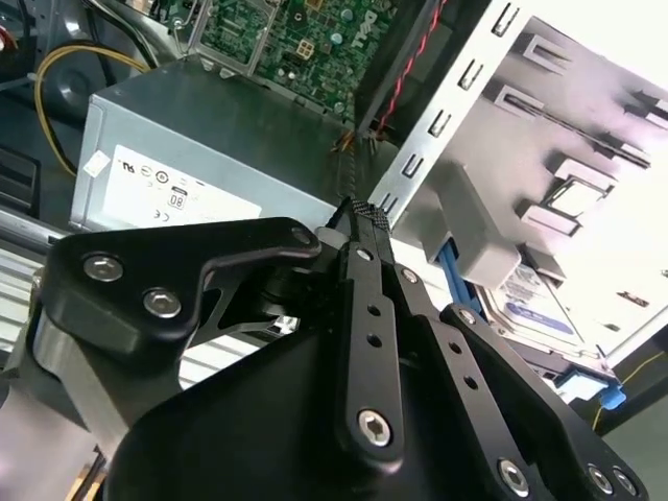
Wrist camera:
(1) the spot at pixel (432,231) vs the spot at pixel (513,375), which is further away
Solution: spot at pixel (432,231)
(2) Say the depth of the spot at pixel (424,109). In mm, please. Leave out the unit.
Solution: 175
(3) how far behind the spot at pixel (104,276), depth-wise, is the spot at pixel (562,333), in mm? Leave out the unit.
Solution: 226
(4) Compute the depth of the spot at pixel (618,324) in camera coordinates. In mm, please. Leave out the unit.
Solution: 459
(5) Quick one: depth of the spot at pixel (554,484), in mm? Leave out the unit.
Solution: 80
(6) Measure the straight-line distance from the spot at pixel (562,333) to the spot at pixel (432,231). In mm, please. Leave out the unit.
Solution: 136
